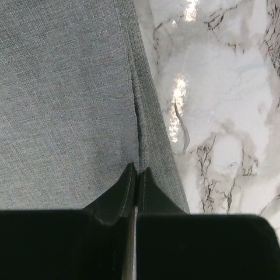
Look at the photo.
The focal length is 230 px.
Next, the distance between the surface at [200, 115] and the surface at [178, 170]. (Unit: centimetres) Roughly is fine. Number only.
5
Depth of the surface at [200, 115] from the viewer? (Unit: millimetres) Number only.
164
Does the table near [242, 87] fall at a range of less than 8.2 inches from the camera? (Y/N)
Y
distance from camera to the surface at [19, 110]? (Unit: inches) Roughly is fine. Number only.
6
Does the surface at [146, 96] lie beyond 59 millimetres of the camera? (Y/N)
Y
